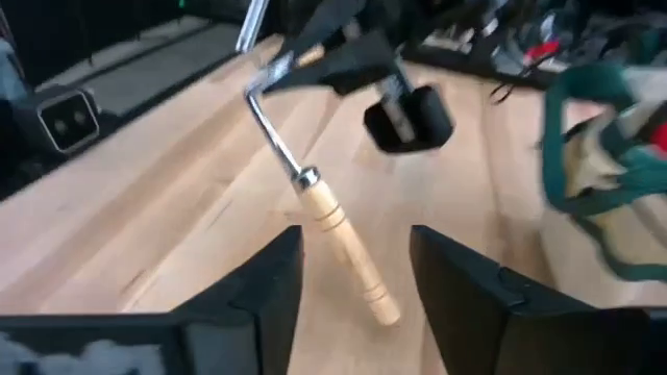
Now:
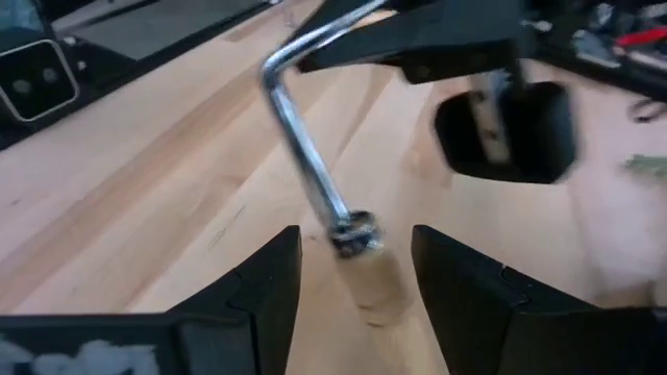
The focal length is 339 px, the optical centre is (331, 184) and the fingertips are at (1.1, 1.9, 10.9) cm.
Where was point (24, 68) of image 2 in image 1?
[62, 112]
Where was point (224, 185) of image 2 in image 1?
[216, 186]
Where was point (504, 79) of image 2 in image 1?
[397, 86]
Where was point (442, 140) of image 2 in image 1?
[371, 130]
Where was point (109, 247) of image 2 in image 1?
[134, 234]
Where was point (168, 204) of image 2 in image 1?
[174, 203]
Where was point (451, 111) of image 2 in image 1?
[373, 112]
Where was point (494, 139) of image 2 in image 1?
[402, 125]
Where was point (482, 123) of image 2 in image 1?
[392, 117]
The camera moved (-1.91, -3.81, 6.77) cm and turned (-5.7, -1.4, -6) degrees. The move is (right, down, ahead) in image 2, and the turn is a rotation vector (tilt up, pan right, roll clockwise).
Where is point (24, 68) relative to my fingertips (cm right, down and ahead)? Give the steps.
Match in image 1: (62, 112)
Lens distortion: small
With the camera's turn undone = (62, 112) rotated by (5.7, 1.4, 6) degrees = (78, 50)
Disparity in x = 78 − 24 = 54 px
Pixels from centre = 78 − 331 = -253 px
Depth = (focal length × move right − pixels from centre × move ahead) ÷ disparity = (339 × (-1.91) − (-253) × 6.77) ÷ 54 = (-647.49 − (-1712.81)) ÷ 54 = 1065.32 ÷ 54 = 19.7 cm
Right of the camera ≈ -18.1 cm
Down from the camera ≈ -6.8 cm
From the fingertips = (right, down, depth) − fingertips = (-18.1, -6.8, 19.7) − (1.1, 1.9, 10.9) = (-19.2, -8.7, 8.8) cm
Would the fingertips close on that exact spot? no
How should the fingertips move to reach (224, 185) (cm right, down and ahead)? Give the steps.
Match in image 1: (216, 186)
Lens distortion: small
With the camera's turn undone = (216, 186) rotated by (5.7, 1.4, 6) degrees = (227, 141)
Disparity in y = 141 − 185 = -44 px
Pixels from centre = 141 − 184 = -43 px
Depth = (focal length × move down − pixels from centre × move ahead) ÷ disparity = (339 × (-3.81) − (-43) × 6.77) ÷ (-44) = (-1291.59 − (-291.11)) ÷ (-44) = -1000.48 ÷ (-44) = 22.7 cm
Right of the camera = (x − centre x) × depth ÷ focal length = (224 − 331) × 22.7 ÷ 339 = -7.2 cm
Down from the camera = (y − centre y) × depth ÷ focal length = (185 − 184) × 22.7 ÷ 339 = 0.1 cm
From the fingertips = (right, down, depth) − fingertips = (-7.2, 0.1, 22.7) − (1.1, 1.9, 10.9) = (-8.3, -1.8, 11.8) cm
Would the fingertips close on that exact spot? no
